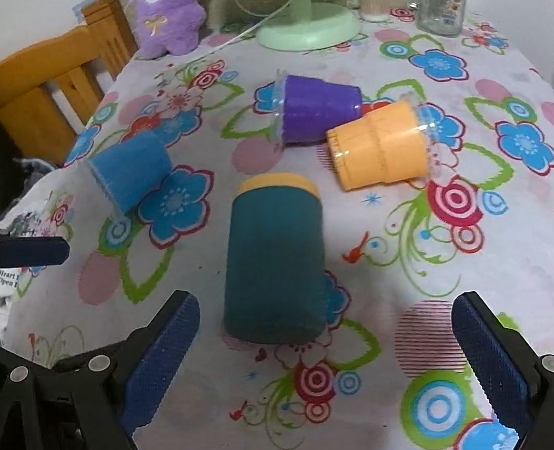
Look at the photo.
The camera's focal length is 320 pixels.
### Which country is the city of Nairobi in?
Kenya

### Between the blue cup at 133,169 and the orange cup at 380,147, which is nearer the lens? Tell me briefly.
Looks like the orange cup.

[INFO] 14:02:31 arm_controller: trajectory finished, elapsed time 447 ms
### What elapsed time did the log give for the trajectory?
447 ms

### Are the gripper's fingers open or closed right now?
The gripper is open.

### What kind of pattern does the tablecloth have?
Colorful flowers, circles and swirls

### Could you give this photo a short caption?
Colorful cups on a patterned tablecloth

